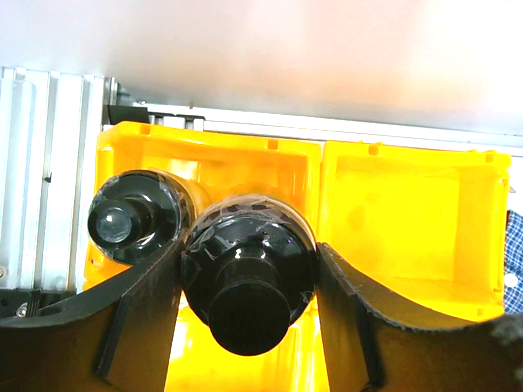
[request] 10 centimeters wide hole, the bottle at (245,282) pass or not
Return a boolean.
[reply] true
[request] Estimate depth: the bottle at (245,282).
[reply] 9.8 centimeters
